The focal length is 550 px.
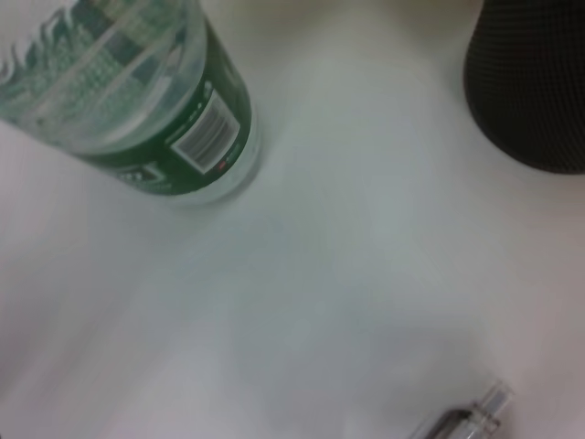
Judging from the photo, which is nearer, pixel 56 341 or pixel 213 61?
pixel 213 61

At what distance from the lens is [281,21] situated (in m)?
0.239

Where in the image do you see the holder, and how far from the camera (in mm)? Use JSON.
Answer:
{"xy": [530, 81], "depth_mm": 166}

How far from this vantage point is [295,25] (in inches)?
9.35

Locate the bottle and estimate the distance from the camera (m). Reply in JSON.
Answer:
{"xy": [138, 100], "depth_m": 0.137}

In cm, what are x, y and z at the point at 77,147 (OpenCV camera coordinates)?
(-5.7, -1.9, 14.5)

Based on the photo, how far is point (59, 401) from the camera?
219 millimetres

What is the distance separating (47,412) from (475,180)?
7.48 inches

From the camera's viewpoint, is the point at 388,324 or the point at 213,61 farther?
the point at 388,324

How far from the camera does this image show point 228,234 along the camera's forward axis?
0.223 m

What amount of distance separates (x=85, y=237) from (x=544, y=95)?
179 millimetres

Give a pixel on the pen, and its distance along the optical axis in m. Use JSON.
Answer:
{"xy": [466, 416], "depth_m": 0.199}

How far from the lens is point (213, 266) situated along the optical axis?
22.2cm

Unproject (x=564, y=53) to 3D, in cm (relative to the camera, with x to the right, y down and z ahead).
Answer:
(6.8, -4.3, 14.2)

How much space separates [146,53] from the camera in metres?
0.130

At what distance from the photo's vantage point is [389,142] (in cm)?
22.2

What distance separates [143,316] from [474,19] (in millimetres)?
180

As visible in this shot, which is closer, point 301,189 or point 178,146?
point 178,146

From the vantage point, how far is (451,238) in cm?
21.2

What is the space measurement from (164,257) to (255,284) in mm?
40
